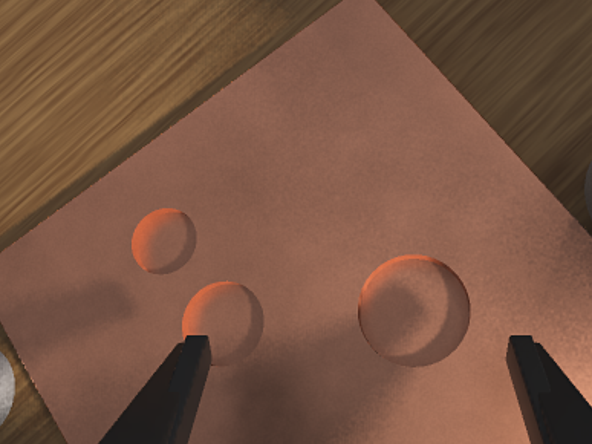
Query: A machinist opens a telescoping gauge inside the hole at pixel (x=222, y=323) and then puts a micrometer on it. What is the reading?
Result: approximately 0.026 meters
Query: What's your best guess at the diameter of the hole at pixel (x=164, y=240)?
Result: approximately 0.022 meters
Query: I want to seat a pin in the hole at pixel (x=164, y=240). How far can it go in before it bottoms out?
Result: approximately 0.005 meters
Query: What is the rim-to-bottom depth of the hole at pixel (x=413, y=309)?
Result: approximately 0.006 meters
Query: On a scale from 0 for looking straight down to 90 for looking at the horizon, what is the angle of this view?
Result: approximately 19°
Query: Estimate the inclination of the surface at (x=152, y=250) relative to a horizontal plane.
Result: approximately 0°
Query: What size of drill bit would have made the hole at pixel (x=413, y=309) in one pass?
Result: approximately 0.033 meters
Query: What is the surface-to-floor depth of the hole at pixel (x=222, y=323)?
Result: approximately 0.005 meters
